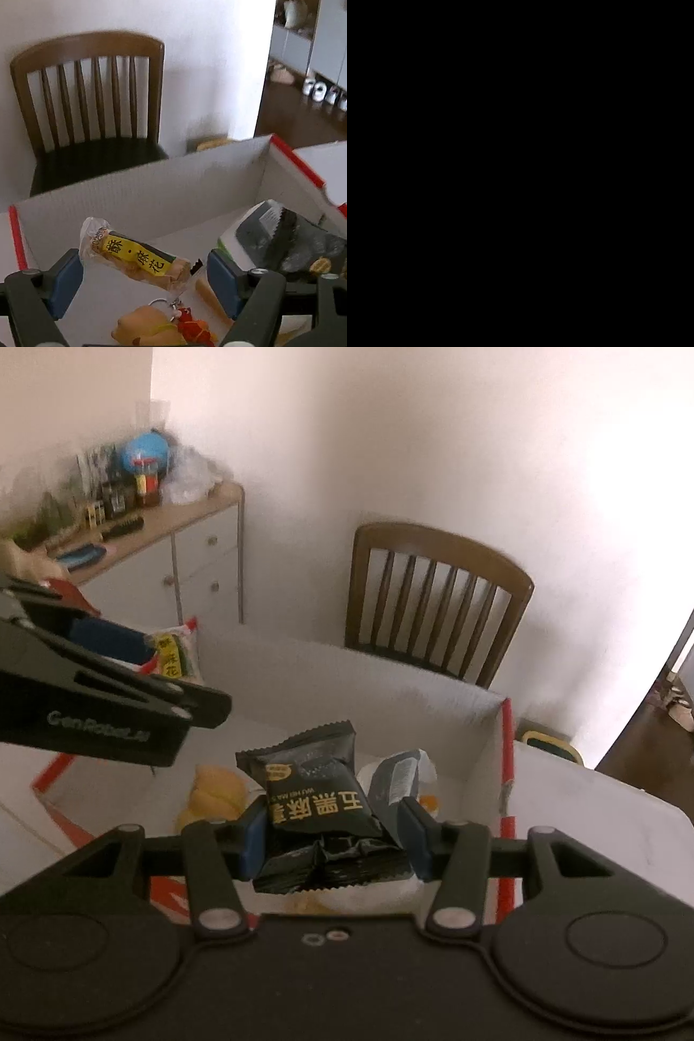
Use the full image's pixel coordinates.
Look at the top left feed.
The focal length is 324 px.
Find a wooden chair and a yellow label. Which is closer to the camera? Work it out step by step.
Wooden chair: pixel (92, 98), depth ≈ 99.4 cm
Yellow label: pixel (133, 256), depth ≈ 14.7 cm
Compare the depths: 14.7 < 99.4
Answer: yellow label
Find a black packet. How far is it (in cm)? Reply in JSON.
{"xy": [312, 249], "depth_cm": 15.3}
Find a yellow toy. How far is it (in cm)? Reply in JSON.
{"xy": [148, 326], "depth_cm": 23.6}
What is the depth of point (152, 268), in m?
0.142
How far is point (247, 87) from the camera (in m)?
1.217
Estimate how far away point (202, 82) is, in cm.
113.4
